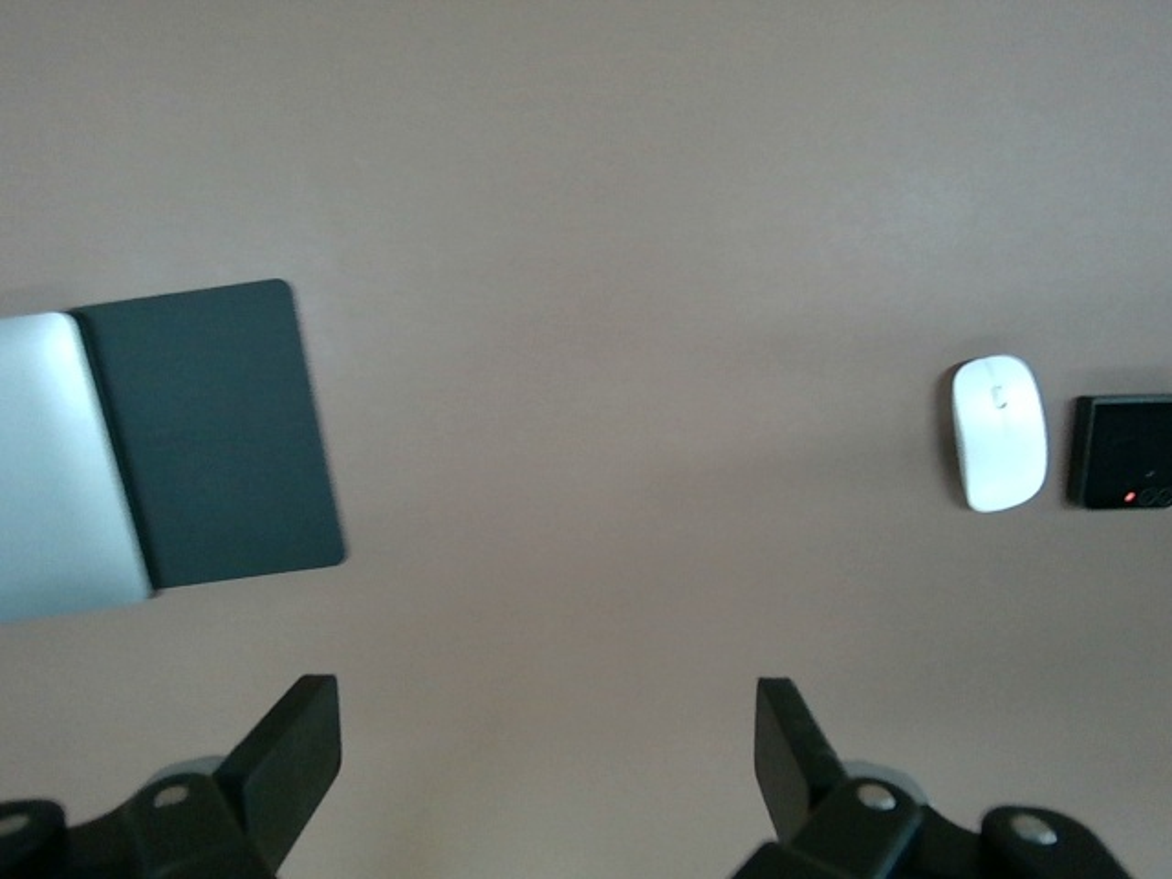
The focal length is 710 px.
Is the left half of the image free of the phone? -> Yes.
Measuring sideways from the phone, which edge of the frame, left or right, could a ruler reach only in the longest distance? -> Left.
